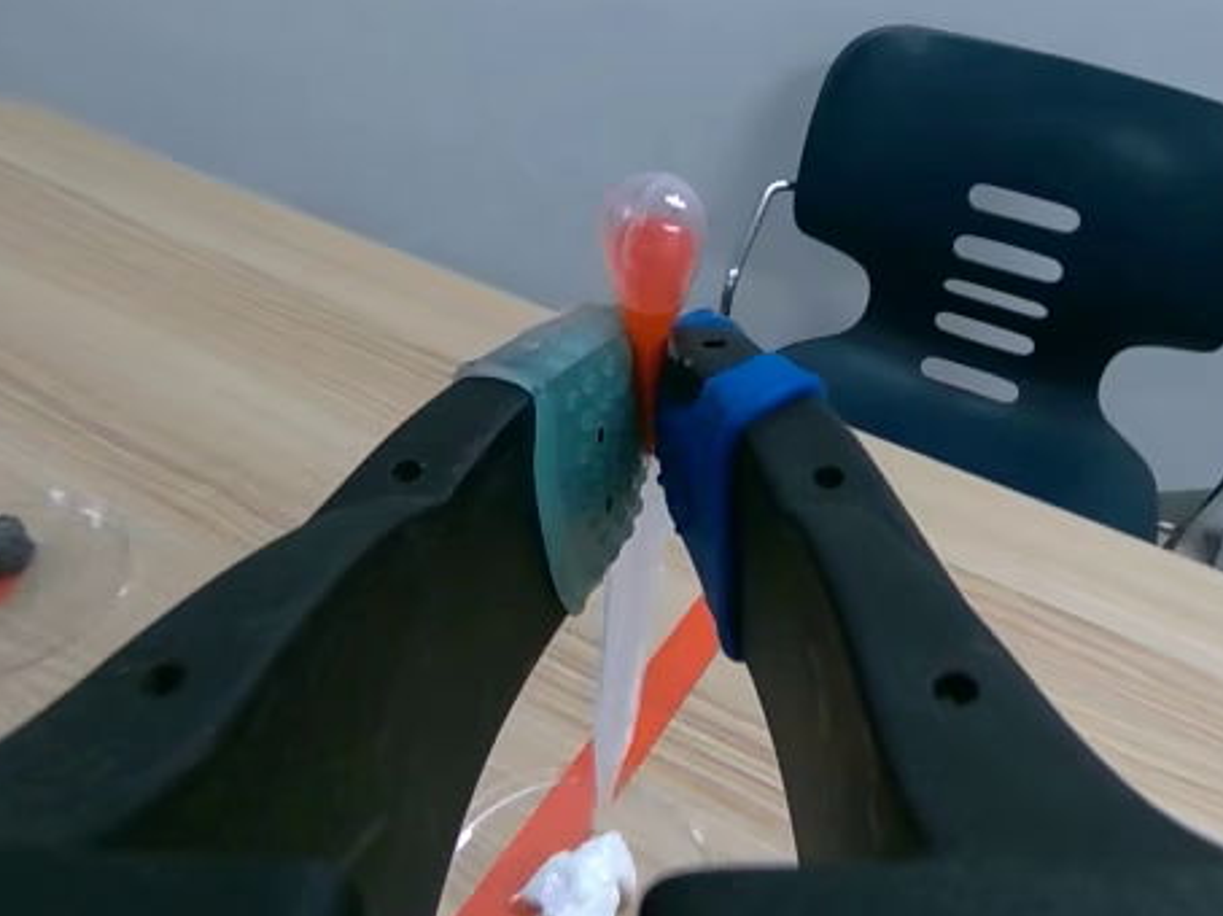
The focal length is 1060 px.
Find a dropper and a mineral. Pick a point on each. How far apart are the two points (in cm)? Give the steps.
Dropper: pixel (629, 631), depth ~ 14.8 cm
Mineral: pixel (577, 885), depth ~ 30.9 cm
Gap across the image ~ 12.6 cm
Depth gap = 30.9 - 14.8 = 16.1 cm
Total distance = sqrt(gap across the image**2 + depth gap**2) = sqrt(12.6**2 + 16.1**2) = 20.4 cm
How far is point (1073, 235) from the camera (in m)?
1.036
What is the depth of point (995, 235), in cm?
106.7
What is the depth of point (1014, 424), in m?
1.129
